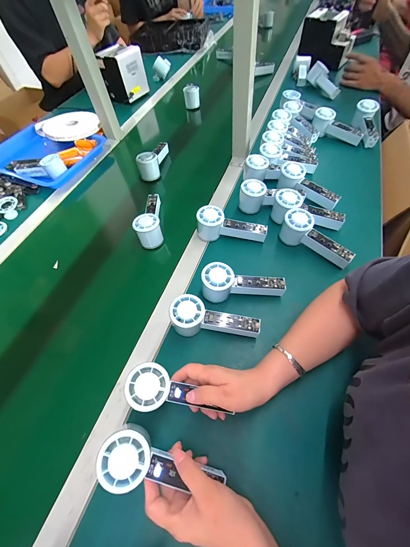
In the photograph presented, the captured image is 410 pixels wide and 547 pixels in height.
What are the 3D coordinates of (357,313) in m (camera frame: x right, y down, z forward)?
(0.220, 0.058, 0.351)

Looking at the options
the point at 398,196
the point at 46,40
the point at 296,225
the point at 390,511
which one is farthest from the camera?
the point at 46,40

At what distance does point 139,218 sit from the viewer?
53.0 cm

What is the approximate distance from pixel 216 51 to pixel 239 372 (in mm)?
1479

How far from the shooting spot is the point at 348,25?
4.621 ft

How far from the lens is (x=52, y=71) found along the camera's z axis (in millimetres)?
966

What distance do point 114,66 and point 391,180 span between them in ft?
3.44

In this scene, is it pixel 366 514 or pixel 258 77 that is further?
pixel 258 77

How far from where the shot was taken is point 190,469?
0.28 meters

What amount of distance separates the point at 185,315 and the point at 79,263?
938 mm

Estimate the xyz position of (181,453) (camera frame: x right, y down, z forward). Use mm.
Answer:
(-29, 218, 295)

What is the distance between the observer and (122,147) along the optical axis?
0.88 m

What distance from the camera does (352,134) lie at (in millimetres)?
721

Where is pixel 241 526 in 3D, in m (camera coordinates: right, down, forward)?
(0.038, 0.263, 0.253)

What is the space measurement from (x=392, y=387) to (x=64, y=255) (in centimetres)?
119.8

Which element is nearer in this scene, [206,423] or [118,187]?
[206,423]

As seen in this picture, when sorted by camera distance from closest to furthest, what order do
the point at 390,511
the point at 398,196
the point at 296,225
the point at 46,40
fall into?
the point at 390,511 < the point at 296,225 < the point at 398,196 < the point at 46,40

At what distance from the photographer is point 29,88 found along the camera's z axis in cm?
204.3

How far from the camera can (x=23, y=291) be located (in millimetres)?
1038

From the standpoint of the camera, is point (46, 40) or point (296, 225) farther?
point (46, 40)

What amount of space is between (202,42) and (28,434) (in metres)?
1.97

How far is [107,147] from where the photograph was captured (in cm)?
80.8
